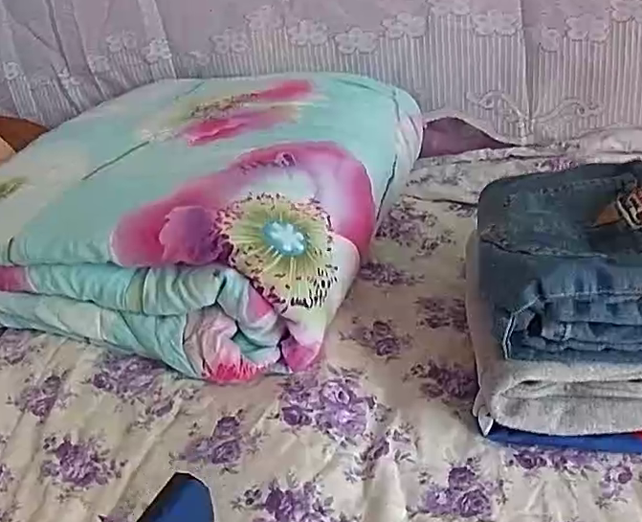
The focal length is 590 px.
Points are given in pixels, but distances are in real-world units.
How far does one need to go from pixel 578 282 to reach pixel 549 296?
1.9 centimetres

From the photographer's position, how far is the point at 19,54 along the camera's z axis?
783 mm

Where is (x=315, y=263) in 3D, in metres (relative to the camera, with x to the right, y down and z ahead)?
(-0.004, 0.002, 0.413)

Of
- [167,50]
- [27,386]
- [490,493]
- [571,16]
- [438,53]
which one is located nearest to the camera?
[490,493]

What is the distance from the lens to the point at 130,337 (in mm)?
442

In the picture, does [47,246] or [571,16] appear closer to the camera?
[47,246]

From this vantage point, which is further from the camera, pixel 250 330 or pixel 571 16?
pixel 571 16

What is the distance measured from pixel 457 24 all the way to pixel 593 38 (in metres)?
0.164

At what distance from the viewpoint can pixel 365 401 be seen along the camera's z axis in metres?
0.401

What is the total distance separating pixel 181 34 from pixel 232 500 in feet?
2.066

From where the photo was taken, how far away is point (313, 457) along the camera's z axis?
0.348m

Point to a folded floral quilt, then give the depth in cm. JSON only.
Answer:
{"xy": [178, 225], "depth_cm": 41.1}

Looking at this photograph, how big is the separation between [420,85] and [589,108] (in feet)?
0.697

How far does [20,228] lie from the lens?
466mm

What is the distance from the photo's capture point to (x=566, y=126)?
26.46 inches

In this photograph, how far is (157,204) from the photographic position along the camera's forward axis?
1.441 feet

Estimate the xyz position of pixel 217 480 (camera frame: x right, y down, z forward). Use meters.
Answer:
(-0.066, 0.128, 0.334)

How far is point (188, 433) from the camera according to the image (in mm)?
375
